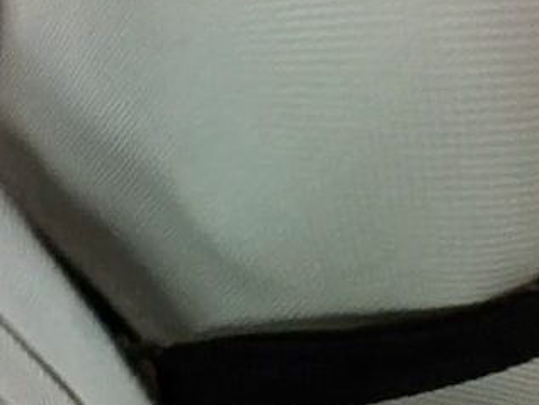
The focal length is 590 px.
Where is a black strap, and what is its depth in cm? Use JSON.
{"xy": [323, 370], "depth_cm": 9.7}
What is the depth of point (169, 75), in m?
0.10
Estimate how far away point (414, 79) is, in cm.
8.3
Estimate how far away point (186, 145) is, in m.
0.10
